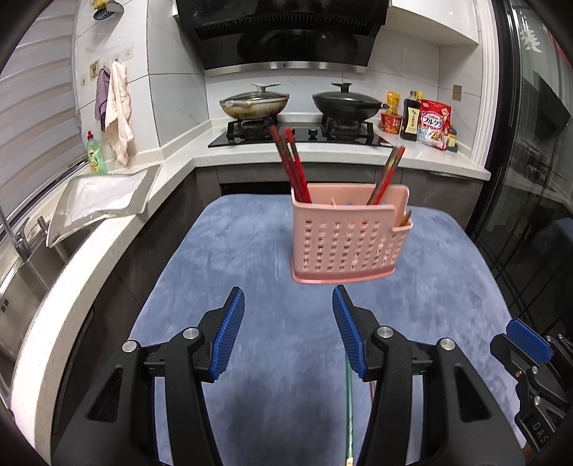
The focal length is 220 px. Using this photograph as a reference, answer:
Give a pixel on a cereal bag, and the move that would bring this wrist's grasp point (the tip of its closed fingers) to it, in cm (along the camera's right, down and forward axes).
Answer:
(433, 124), offset (75.1, -59.1, 71.5)

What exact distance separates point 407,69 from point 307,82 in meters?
0.643

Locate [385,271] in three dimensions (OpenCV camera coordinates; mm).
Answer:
(174, 68, 359)

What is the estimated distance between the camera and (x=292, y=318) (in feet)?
0.997

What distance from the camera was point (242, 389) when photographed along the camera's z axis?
21.9 centimetres

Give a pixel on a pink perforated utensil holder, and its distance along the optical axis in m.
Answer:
(349, 237), 0.296 m

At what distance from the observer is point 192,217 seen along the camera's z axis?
78.0 cm

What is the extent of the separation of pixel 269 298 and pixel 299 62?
3.796 ft

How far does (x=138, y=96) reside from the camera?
22.25 inches

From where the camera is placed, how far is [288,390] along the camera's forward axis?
219 mm

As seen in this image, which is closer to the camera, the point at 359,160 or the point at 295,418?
the point at 295,418

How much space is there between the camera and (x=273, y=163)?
2.491 feet

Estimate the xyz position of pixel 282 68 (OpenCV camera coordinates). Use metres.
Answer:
(-0.029, -0.913, 0.980)

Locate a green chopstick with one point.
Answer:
(350,412)

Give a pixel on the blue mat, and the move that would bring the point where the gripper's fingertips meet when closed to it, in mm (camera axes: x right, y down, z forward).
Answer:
(251, 258), offset (-67, 13, 271)

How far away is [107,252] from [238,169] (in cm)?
54.8

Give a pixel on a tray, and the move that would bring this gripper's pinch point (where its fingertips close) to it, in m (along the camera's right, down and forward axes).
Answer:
(100, 194), offset (-0.576, -0.154, 0.360)

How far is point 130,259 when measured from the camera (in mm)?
424

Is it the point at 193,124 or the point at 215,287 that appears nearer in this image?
the point at 215,287

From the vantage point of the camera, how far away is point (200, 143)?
34.56 inches

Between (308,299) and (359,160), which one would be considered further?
(359,160)

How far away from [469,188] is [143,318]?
1.254m
